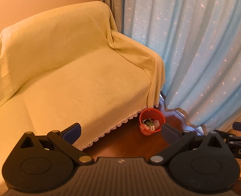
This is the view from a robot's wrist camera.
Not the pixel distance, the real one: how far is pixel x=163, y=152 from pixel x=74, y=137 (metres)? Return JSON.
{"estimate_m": 0.097}

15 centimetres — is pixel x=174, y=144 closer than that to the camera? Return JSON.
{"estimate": true}

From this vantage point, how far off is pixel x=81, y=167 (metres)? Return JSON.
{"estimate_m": 0.049}

